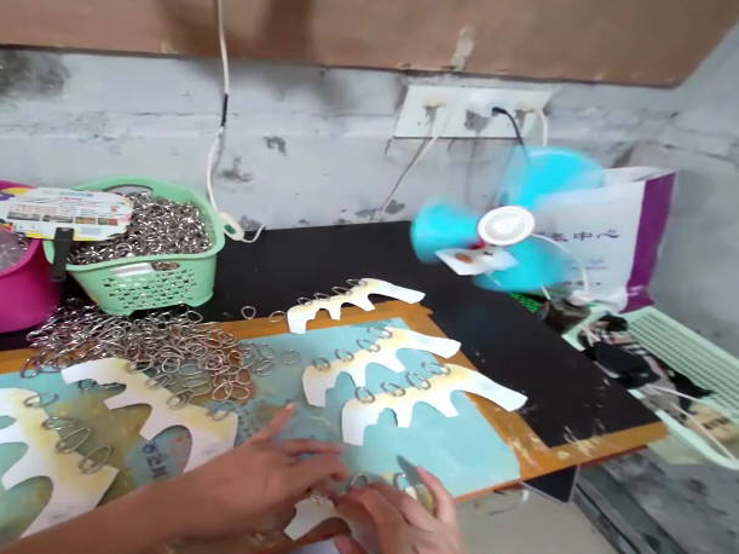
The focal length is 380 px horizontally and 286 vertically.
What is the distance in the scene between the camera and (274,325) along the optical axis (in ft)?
1.567

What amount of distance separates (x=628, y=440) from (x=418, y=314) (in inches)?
11.56

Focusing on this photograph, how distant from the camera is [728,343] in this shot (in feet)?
2.833

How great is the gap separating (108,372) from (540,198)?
799 millimetres

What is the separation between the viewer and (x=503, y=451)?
393mm

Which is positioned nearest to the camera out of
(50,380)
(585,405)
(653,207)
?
(50,380)

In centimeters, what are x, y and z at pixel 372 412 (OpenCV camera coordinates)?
(0.3, 19.2, 38.9)

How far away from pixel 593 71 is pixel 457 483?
0.787 m

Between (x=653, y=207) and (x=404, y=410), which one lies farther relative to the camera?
(x=653, y=207)

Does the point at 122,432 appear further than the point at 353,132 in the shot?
No

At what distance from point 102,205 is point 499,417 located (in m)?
0.599

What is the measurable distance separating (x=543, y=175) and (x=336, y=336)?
602mm

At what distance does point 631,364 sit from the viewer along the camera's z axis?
597 mm

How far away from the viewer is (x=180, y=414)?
0.329 meters

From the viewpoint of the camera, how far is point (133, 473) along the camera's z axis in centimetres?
27.4

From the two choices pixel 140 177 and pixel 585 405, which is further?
pixel 140 177

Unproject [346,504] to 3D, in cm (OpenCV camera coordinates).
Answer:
(-1.8, 25.1, 28.7)

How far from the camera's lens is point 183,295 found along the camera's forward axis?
1.459 feet

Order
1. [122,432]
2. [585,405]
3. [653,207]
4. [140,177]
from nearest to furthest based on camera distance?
[122,432]
[585,405]
[140,177]
[653,207]

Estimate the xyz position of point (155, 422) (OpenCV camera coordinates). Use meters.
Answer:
(-0.206, 0.186, 0.315)

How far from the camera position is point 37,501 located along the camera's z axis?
235 millimetres

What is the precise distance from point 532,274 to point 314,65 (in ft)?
1.826

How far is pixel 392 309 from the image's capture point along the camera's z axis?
0.562 metres
